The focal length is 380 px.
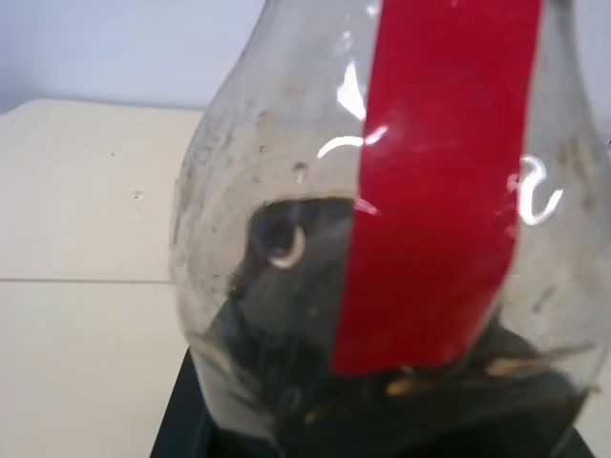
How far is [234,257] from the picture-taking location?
0.18 metres

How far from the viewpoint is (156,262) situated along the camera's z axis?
253mm

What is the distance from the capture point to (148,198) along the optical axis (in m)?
0.33

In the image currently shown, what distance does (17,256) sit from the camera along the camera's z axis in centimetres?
24.5

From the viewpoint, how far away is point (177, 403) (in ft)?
0.22

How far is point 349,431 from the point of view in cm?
6.4

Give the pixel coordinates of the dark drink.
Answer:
(277, 381)

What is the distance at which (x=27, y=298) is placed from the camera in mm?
216

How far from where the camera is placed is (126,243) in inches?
10.51
